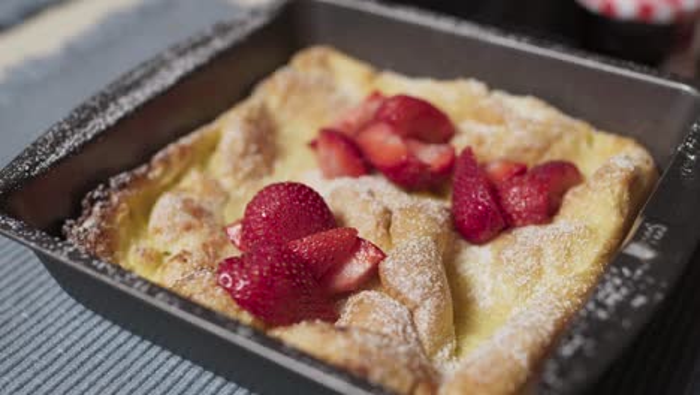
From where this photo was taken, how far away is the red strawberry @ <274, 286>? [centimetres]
about 43.1 centimetres
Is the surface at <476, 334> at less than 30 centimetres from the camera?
nope
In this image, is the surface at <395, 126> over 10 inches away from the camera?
yep
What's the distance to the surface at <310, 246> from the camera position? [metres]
about 0.455 metres
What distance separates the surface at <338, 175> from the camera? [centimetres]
about 53.1 centimetres
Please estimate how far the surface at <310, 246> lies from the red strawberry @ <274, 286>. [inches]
about 1.2 inches
